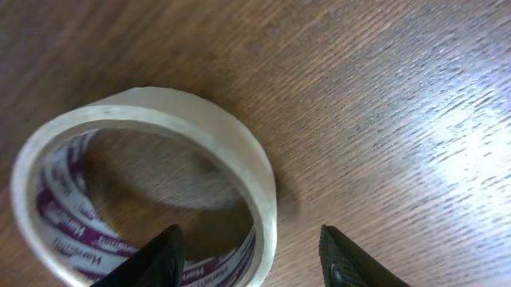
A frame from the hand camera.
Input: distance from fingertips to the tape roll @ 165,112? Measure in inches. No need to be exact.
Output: I'd put it at 2 inches.
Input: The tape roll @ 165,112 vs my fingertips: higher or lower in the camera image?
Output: The tape roll @ 165,112 is higher in the camera image.
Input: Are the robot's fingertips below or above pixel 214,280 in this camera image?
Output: The robot's fingertips appear above pixel 214,280 in the camera image.
